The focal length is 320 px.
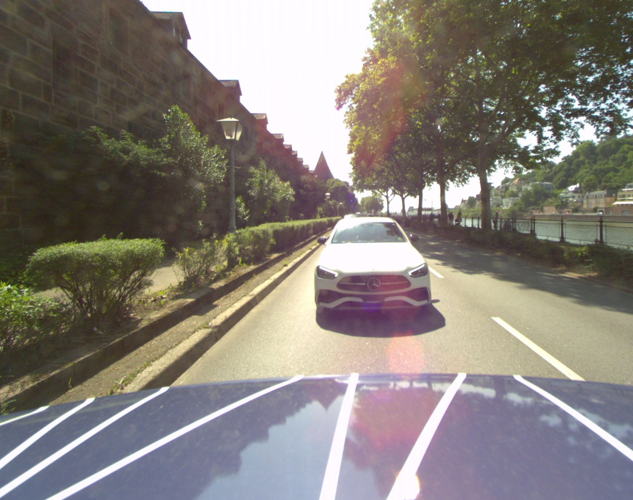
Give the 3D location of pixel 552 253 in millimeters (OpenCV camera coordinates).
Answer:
(7186, 136, 8818)

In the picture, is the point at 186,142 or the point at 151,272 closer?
the point at 151,272

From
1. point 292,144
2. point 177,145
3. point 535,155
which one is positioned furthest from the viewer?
point 292,144

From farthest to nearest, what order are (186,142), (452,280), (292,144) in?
(292,144) → (186,142) → (452,280)

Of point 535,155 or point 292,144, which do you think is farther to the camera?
point 292,144

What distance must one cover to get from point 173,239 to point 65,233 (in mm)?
3532

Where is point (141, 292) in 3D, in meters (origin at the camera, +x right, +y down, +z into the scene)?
(-1.97, 0.46, 4.00)

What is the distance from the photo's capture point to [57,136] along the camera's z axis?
29.0 feet

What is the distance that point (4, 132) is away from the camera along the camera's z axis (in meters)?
7.67

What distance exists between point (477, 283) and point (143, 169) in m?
9.36

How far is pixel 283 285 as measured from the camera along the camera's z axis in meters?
7.65

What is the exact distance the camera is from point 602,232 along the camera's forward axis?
37.9 feet

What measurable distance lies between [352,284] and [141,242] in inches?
314

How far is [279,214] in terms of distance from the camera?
25602 mm

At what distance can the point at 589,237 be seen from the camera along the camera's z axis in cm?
1240

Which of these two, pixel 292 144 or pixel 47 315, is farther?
pixel 292 144

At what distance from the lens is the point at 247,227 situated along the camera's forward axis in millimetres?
18583

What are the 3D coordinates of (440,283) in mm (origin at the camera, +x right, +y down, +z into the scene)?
(2957, 784, 7232)

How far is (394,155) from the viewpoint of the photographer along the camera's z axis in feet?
136

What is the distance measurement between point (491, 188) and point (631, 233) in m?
11.6

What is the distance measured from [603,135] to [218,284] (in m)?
22.0

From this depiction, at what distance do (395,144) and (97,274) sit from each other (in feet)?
127

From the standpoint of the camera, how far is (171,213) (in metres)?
11.0
